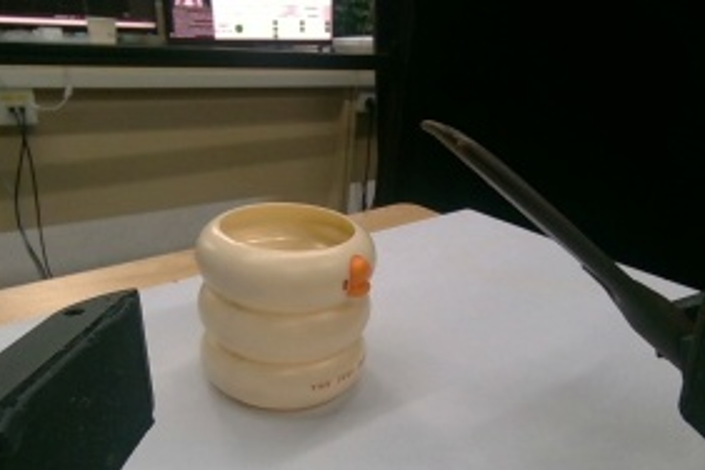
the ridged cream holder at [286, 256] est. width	3.8 inches
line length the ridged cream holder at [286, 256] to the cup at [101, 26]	60.8 inches
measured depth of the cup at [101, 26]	57.9 inches
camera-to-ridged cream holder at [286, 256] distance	10.9 inches
